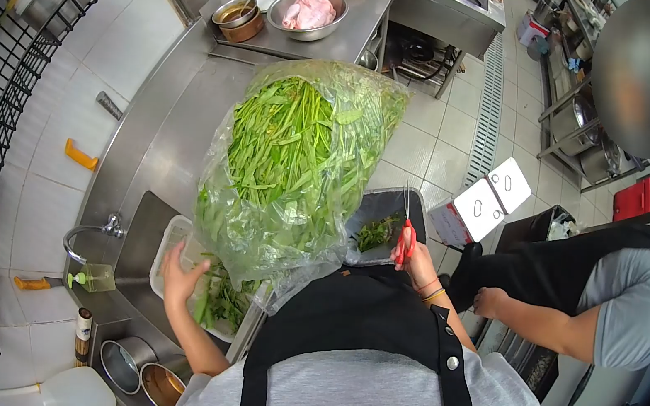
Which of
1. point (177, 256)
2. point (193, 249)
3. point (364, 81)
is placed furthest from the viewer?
point (193, 249)

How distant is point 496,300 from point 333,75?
684 mm

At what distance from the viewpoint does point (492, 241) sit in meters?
1.311

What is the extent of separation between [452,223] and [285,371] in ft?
3.812

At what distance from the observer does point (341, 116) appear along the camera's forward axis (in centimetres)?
47.5

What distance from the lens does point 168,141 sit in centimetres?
66.6

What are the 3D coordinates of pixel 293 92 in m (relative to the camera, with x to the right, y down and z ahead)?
(-0.067, -0.236, 0.509)

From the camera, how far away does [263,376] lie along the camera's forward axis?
7.99 inches

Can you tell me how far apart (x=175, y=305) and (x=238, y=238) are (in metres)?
0.193

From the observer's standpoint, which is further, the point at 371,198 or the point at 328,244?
the point at 371,198

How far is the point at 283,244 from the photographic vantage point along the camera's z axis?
518mm

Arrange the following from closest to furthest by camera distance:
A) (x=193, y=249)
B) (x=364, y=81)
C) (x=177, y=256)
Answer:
(x=177, y=256)
(x=364, y=81)
(x=193, y=249)

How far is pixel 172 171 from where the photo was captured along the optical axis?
25.19 inches

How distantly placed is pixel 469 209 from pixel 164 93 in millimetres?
1301

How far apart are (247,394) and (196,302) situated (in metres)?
0.572

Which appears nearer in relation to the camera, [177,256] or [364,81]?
[177,256]

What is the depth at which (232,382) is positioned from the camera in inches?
8.31

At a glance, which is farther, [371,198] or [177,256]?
[371,198]

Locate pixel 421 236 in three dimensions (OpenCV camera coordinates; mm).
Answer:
(360, 130, 906)

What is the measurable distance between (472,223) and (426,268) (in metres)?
0.796

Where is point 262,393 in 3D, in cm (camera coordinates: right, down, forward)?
(-5.5, 17.8, 18.3)

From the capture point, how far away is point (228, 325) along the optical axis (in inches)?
29.36

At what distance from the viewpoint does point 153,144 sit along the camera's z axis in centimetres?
66.1
